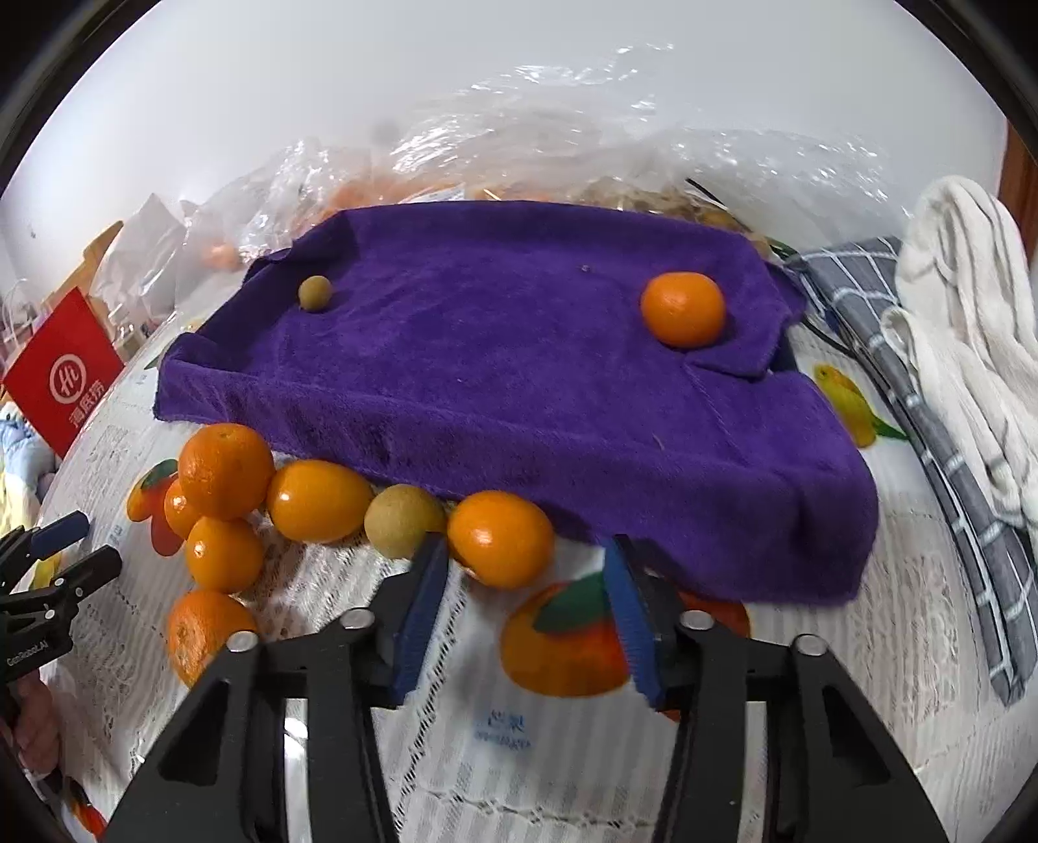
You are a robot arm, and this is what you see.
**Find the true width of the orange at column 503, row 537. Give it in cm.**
Something like 3.2 centimeters.

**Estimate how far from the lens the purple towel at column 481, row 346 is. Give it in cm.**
I'd estimate 19.8 centimeters.

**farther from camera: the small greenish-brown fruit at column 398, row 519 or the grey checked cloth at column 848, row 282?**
It's the grey checked cloth.

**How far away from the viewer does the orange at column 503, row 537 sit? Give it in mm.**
Estimated at 111 millimeters.

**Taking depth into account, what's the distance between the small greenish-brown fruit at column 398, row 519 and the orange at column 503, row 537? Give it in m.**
The distance is about 0.035 meters.

